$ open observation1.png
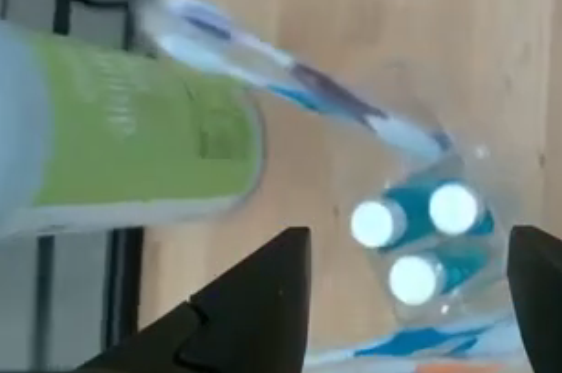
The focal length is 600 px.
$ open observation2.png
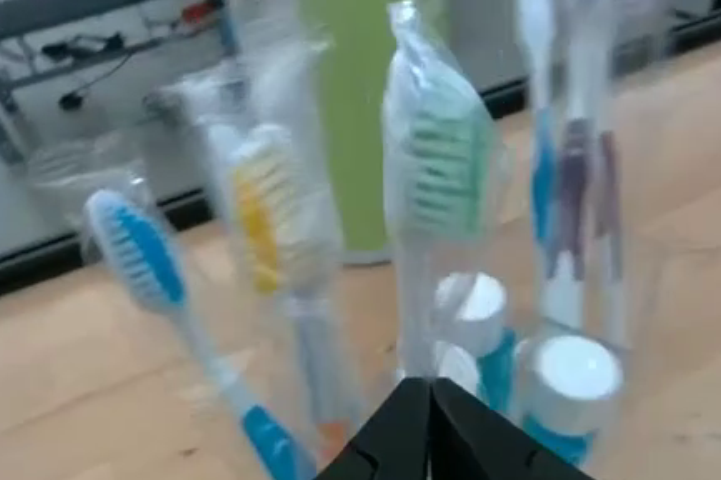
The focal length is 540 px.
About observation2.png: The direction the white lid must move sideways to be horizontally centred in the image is left.
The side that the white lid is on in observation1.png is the right.
